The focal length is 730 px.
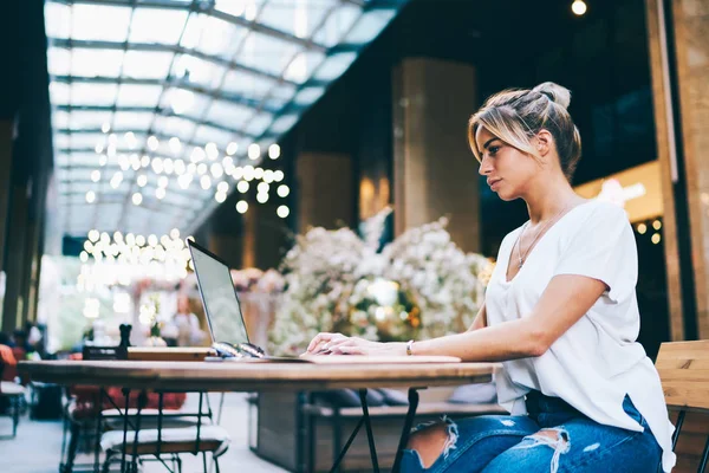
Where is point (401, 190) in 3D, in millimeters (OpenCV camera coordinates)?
(664, -647, 10328)

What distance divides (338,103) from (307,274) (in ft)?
18.4

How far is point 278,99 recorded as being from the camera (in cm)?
1280

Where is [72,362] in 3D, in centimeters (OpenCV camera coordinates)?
(-48, 22, 124)

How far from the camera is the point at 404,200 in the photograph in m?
10.2

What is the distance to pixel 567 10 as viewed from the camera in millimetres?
8719

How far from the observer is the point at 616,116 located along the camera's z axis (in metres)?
7.81

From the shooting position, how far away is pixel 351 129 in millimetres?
13898

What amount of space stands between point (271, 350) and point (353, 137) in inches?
265

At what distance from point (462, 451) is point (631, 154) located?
22.7 ft

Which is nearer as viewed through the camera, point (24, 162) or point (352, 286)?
point (352, 286)

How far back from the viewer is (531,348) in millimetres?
1352

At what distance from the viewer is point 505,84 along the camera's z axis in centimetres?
1025

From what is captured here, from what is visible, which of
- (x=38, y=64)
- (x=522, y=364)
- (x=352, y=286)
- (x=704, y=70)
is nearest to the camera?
(x=522, y=364)

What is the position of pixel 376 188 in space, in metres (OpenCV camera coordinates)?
(0.38, -0.83, 12.56)

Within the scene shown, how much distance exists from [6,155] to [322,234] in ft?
21.8

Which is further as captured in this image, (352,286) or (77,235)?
(77,235)

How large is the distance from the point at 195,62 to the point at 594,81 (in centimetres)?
657

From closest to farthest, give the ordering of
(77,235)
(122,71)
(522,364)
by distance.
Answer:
1. (522,364)
2. (122,71)
3. (77,235)

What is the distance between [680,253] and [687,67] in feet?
4.14

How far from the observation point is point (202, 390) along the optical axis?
1240 millimetres

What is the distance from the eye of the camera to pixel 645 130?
24.2 feet

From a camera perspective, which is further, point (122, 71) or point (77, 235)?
point (77, 235)
